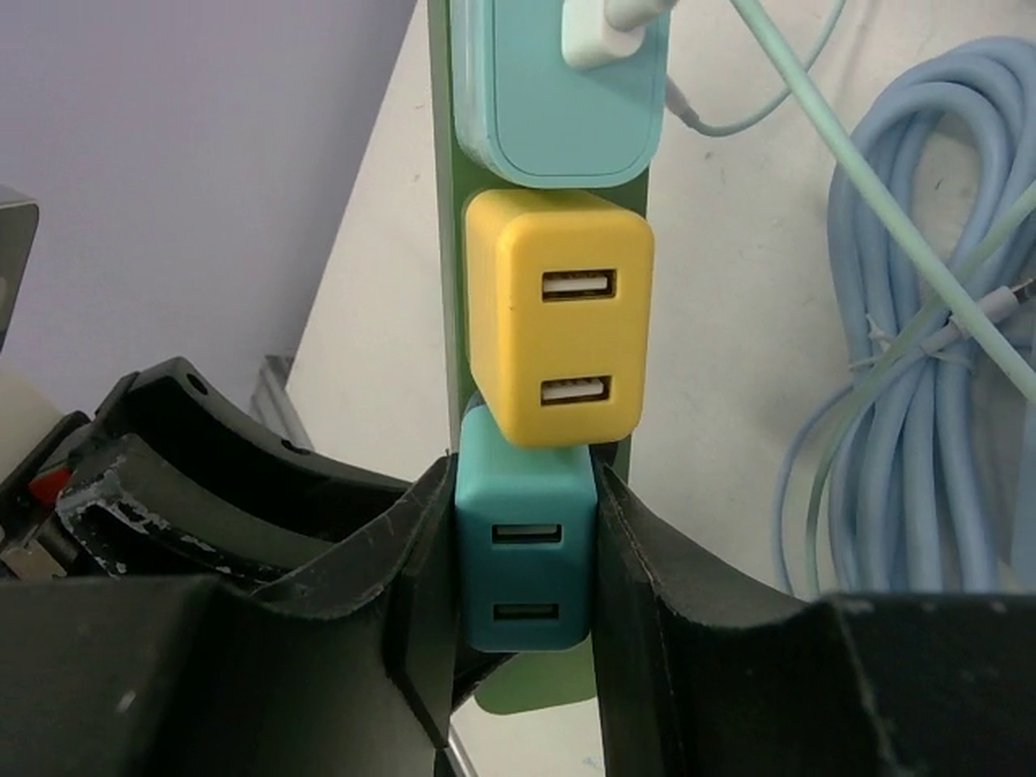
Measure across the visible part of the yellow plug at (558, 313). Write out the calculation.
True size ≈ 4.2 cm
Edge pixels: (558, 193), (558, 445)
Apparent size = 445 − 193 = 252 px
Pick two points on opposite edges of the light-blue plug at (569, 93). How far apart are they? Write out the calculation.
True size ≈ 3.4 cm
Edge pixels: (454, 93), (664, 93)
Apparent size = 664 − 454 = 210 px
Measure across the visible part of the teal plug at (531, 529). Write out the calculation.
True size ≈ 2.4 cm
Edge pixels: (457, 529), (593, 529)
Apparent size = 593 − 457 = 136 px
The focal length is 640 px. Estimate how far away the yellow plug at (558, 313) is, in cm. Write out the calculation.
Depth = focal length × true size ÷ apparent size = 640 × 4.2 ÷ 252 = 10.7 cm
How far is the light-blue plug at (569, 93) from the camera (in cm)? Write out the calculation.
Depth = focal length × true size ÷ apparent size = 640 × 3.4 ÷ 210 = 10.4 cm
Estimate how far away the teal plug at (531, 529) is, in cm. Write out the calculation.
Depth = focal length × true size ÷ apparent size = 640 × 2.4 ÷ 136 = 11.3 cm
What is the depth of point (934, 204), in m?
0.194
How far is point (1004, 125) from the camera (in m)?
0.170
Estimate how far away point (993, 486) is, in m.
0.169
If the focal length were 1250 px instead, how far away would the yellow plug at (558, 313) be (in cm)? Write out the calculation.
Depth = focal length × true size ÷ apparent size = 1250 × 4.2 ÷ 252 = 20.8 cm
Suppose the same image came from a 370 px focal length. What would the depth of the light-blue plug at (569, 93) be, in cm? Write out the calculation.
Depth = focal length × true size ÷ apparent size = 370 × 3.4 ÷ 210 = 6.0 cm
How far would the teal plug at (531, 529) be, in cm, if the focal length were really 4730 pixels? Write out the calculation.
Depth = focal length × true size ÷ apparent size = 4730 × 2.4 ÷ 136 = 83.5 cm
